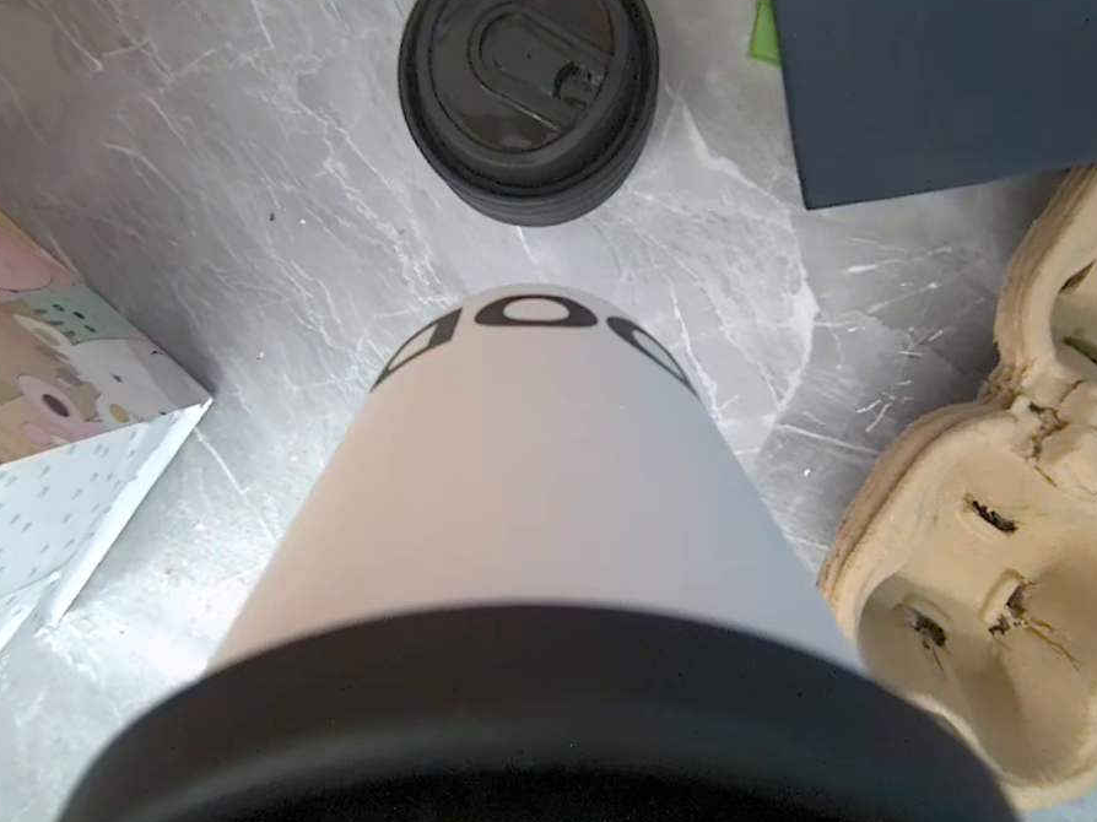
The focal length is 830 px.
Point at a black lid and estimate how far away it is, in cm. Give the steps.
Position in the image: (531, 44)
Endpoints: (404, 35), (651, 117)
Size in pixels = √((651 - 404)² + (117 - 35)²) = 260 px
Actual size ≈ 8.6 cm
Depth = focal length × actual size / size in pixels = 830 × 8.6 / 260 = 27.5 cm
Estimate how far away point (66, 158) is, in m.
0.331
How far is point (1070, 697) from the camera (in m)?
0.267
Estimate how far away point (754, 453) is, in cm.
32.2
